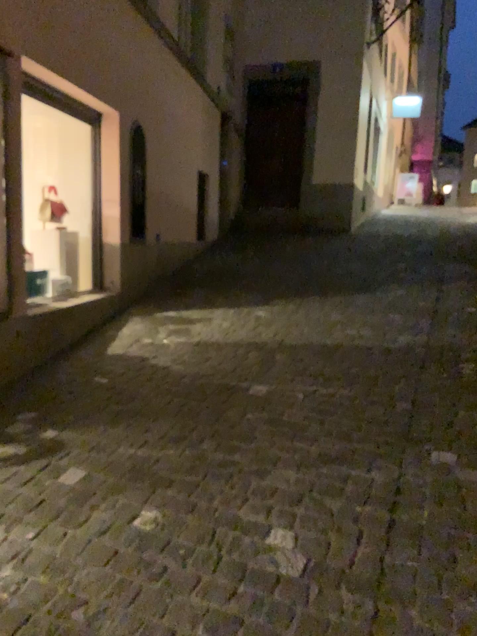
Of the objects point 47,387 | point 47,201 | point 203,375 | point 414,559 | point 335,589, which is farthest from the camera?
point 47,201

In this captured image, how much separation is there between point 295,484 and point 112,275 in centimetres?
305

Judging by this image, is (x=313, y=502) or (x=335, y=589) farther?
(x=313, y=502)

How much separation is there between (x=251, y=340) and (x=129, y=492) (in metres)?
1.89

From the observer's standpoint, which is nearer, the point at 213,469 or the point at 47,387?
the point at 213,469

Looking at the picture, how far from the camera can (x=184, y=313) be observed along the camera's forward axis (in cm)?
447

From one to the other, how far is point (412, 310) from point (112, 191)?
277 cm

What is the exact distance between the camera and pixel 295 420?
2.66 m

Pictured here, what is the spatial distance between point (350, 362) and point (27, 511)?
6.93ft

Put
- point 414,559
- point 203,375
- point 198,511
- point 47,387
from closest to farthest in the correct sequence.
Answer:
point 414,559 < point 198,511 < point 47,387 < point 203,375

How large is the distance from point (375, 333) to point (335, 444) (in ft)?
5.59

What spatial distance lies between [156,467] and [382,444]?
1.02 metres

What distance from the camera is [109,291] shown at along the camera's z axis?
4641mm

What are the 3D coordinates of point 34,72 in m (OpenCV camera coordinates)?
(-1.25, -1.48, 3.31)

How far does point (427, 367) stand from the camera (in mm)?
3314

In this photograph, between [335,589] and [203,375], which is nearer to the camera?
[335,589]

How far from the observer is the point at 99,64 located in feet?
13.3

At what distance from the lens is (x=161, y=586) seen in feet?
5.32

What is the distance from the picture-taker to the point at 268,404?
282cm

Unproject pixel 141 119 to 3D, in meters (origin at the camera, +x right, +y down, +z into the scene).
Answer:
(-0.87, -1.74, 4.86)

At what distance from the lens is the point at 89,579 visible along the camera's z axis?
1.64m

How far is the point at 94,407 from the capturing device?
2.76 m

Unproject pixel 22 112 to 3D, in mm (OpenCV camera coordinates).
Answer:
(-1700, -1574, 4230)
